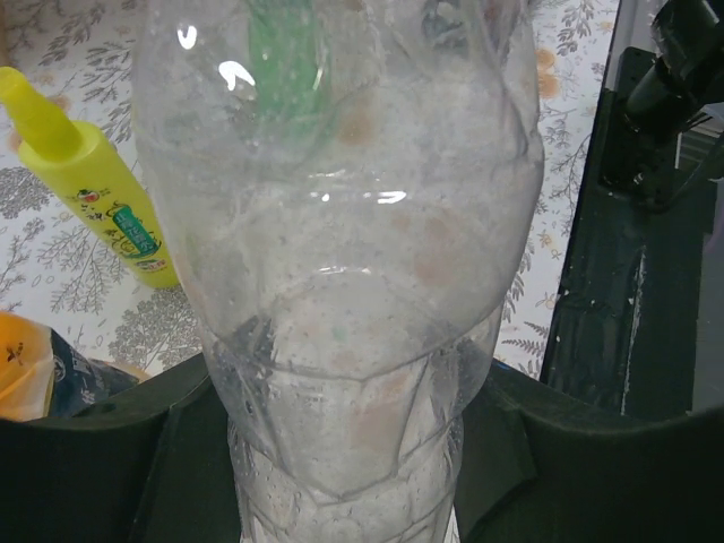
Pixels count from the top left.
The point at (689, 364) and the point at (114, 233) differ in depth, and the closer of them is the point at (114, 233).
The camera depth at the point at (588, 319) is 39.0 centimetres.
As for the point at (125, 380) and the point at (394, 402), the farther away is the point at (125, 380).
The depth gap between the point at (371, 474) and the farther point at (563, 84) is 42.6 centimetres.
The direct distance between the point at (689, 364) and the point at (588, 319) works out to 9.0 centimetres.
